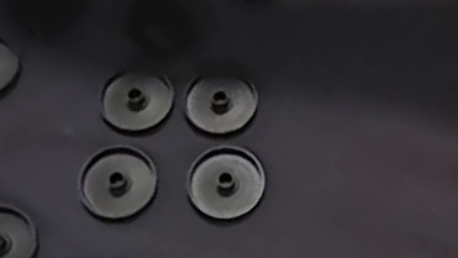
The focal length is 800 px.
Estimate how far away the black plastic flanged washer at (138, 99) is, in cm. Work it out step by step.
Opposite edges: (101, 101), (174, 101)
Real span ~ 3.4 cm
Span in the image = 174 - 101 = 73 px
Depth = focal length * real span / span in the image = 800 * 3.4 / 73 = 37.3 cm
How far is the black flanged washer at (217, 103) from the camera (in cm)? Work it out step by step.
Opposite edges: (185, 106), (257, 106)
Real span ~ 3.3 cm
Span in the image = 257 - 185 = 72 px
Depth = focal length * real span / span in the image = 800 * 3.3 / 72 = 36.7 cm
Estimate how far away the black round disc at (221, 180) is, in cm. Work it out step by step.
Opposite edges: (187, 184), (266, 184)
Real span ~ 3.5 cm
Span in the image = 266 - 187 = 79 px
Depth = focal length * real span / span in the image = 800 * 3.5 / 79 = 35.4 cm
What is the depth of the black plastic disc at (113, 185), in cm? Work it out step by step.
Opposite edges: (79, 183), (157, 183)
Real span ~ 3.5 cm
Span in the image = 157 - 79 = 78 px
Depth = focal length * real span / span in the image = 800 * 3.5 / 78 = 35.9 cm
